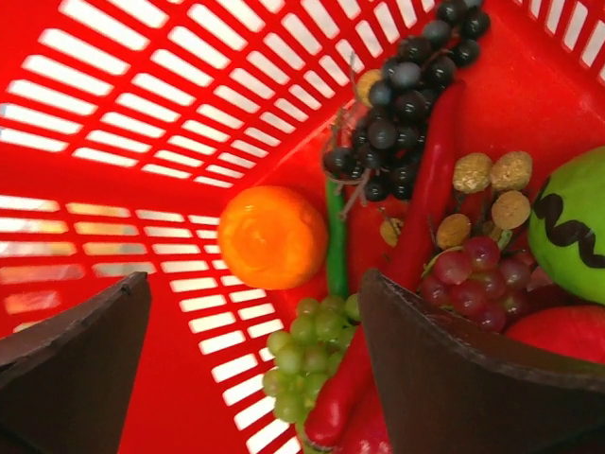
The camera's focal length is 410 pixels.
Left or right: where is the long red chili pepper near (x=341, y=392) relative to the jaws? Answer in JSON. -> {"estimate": "right"}
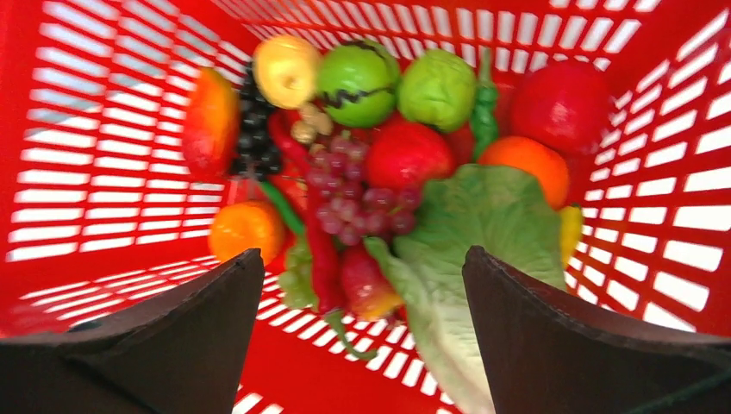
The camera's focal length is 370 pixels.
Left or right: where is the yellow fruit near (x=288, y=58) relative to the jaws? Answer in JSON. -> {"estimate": "left"}
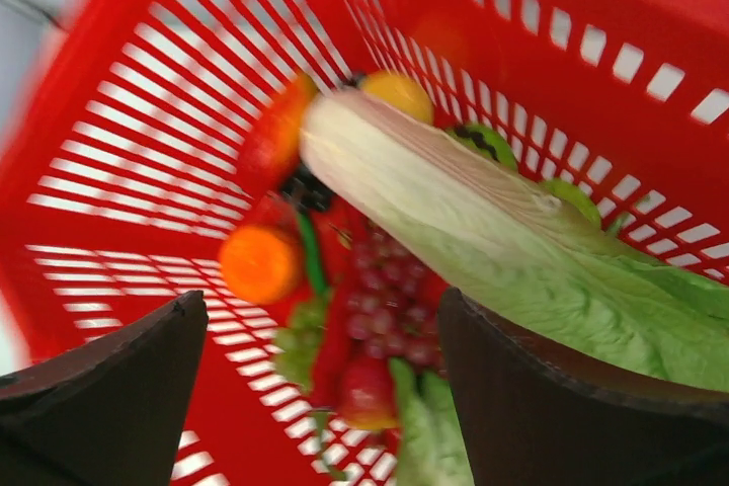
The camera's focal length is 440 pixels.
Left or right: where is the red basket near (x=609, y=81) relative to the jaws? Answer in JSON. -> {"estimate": "right"}
